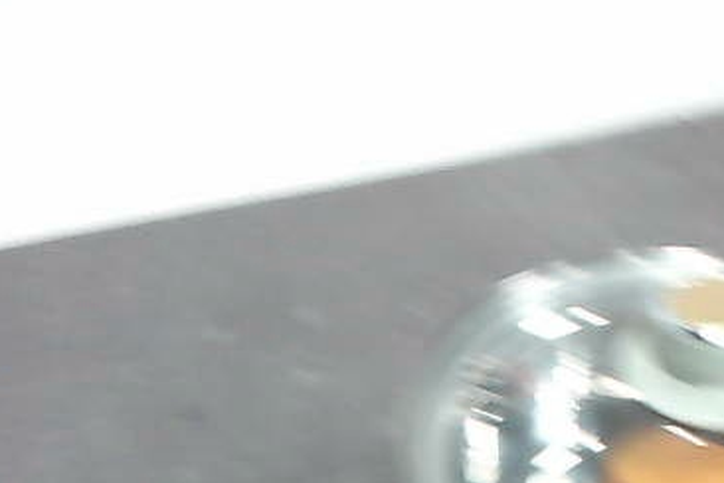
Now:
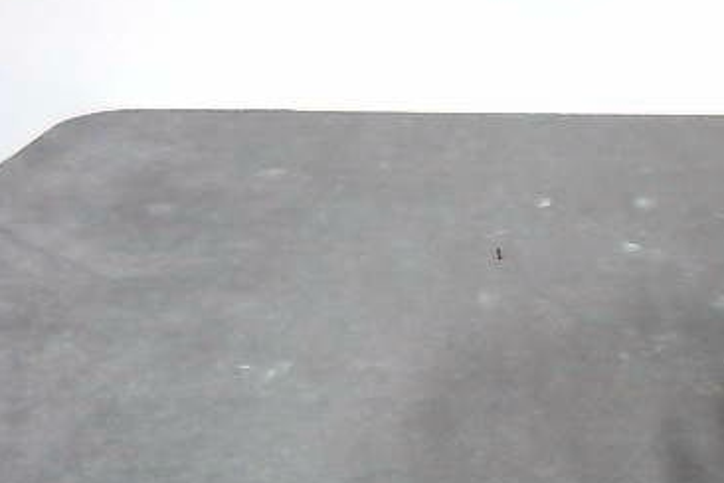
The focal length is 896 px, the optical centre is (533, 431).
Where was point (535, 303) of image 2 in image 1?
[230, 468]
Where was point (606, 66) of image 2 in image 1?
[252, 159]
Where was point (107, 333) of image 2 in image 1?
out of view
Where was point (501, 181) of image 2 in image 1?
[177, 316]
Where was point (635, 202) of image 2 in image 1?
[304, 319]
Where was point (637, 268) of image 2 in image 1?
[314, 403]
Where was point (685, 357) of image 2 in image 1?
out of view
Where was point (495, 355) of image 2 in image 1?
out of view
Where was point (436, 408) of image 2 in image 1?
out of view
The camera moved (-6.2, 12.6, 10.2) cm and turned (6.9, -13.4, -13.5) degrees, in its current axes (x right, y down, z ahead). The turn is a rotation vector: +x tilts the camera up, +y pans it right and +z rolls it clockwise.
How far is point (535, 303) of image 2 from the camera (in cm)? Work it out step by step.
In image 1: (230, 468)
Lens distortion: small
Without the rotation = (230, 468) rotated by (-6.9, 13.4, 13.5) degrees = (434, 527)
Disparity in y = 527 - 303 = 224 px
Pixels from centre = 527 - 431 = 96 px
Depth = (focal length * move down - pixels from centre * move ahead) / disparity = (896 * 12.6 - 96 * 10.2) / 224 = (11289.6 - 979.2) / 224 = 10310.4 / 224 = 46.0 cm
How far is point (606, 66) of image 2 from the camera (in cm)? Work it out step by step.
In image 1: (252, 159)
Lens distortion: small
Without the rotation = (252, 159) rotated by (-6.9, 13.4, 13.5) degrees = (527, 250)
Disparity in y = 250 - 66 = 184 px
Pixels from centre = 250 - 431 = -181 px
Depth = (focal length * move down - pixels from centre * move ahead) / disparity = (896 * 12.6 - (-181) * 10.2) / 184 = (11289.6 - (-1846.2)) / 184 = 13135.8 / 184 = 71.4 cm
